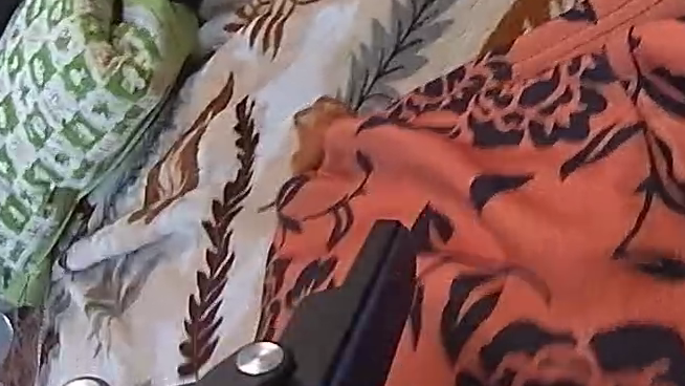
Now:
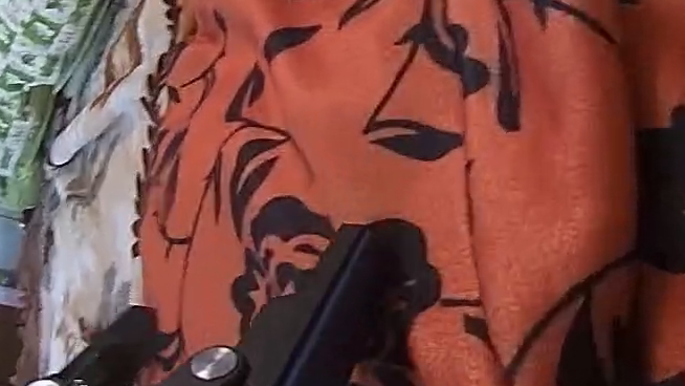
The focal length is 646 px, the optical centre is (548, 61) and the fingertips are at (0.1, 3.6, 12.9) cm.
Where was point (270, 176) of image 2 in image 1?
[500, 308]
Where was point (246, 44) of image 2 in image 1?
[420, 186]
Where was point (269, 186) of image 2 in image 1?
[502, 316]
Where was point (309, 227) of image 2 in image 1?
[550, 346]
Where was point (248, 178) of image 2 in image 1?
[472, 310]
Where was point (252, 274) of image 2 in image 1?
out of view
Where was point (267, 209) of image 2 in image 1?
[502, 336]
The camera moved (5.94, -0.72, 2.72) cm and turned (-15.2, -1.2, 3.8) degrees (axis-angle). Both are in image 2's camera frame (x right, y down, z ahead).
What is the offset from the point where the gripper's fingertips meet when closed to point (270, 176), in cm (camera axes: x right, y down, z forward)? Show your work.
In image 1: (500, 308)
Lens distortion: too large to triangulate
Depth by eye: about 13.8 cm
Right of the camera: about -6.4 cm
Down from the camera: about 2.7 cm
From the fingertips = (right, down, depth) - fingertips = (-6.4, 2.7, 13.8) - (0.1, 3.6, 12.9) = (-6.5, -0.9, 0.9) cm
Between the fingers? no
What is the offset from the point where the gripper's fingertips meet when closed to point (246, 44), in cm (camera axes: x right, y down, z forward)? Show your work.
In image 1: (420, 186)
Lens distortion: too large to triangulate
Depth by eye: about 20.2 cm
Right of the camera: about -10.3 cm
Down from the camera: about -0.6 cm
From the fingertips = (right, down, depth) - fingertips = (-10.3, -0.6, 20.2) - (0.1, 3.6, 12.9) = (-10.4, -4.2, 7.3) cm
Between the fingers? no
